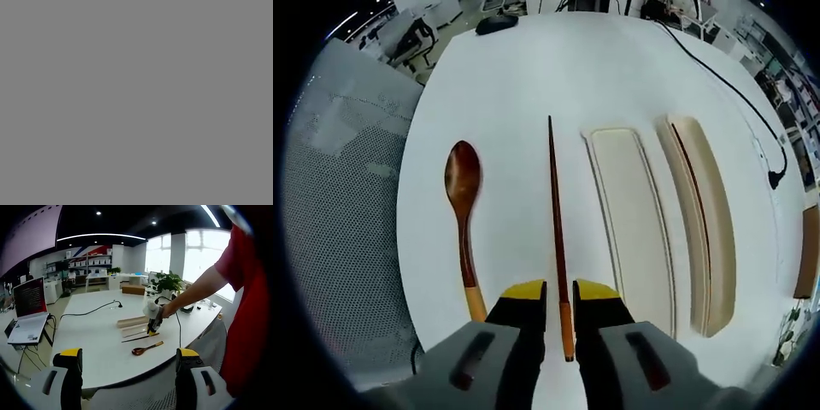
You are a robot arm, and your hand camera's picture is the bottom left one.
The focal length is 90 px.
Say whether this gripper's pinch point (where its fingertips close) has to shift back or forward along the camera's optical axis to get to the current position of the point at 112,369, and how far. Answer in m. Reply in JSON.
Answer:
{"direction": "forward", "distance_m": 0.173}

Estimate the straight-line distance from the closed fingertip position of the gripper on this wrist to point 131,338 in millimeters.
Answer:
369

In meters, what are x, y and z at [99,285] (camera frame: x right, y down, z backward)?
(-1.987, -1.321, -4.870)

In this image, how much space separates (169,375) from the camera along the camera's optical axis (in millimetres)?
280

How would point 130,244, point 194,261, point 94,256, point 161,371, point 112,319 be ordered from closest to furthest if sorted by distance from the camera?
point 161,371
point 112,319
point 194,261
point 94,256
point 130,244

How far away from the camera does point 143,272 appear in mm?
4976

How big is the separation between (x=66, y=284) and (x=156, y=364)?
16.648 feet

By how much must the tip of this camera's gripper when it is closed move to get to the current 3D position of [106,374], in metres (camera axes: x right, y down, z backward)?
(-0.103, 0.207, -0.148)

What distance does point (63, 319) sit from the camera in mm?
552

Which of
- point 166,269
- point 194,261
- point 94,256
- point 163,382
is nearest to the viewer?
point 163,382

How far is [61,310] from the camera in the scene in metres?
2.27

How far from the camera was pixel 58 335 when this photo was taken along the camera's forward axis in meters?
0.40

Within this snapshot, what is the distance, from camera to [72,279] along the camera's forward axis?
3.96m

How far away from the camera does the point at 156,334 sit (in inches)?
20.08

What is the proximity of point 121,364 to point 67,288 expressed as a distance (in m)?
4.97

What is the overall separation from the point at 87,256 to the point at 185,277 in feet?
19.20

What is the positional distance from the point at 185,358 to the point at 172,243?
3.89 meters

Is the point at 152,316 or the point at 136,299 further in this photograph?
the point at 136,299

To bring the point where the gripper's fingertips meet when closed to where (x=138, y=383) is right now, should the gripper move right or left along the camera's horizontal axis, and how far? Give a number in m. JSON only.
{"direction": "right", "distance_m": 0.022}

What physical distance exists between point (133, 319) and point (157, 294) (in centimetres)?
67.0

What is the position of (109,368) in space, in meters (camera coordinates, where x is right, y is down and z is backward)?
(-0.098, 0.244, -0.302)

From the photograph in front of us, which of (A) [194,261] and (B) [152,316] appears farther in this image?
(A) [194,261]

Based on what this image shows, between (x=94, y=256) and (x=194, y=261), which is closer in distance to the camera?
(x=194, y=261)

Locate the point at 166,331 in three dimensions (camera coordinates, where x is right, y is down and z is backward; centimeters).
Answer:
(21.4, 14.8, -53.4)

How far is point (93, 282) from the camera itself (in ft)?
16.55

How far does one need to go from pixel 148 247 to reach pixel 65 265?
444.5 cm

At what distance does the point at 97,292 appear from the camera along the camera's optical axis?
47.92 inches
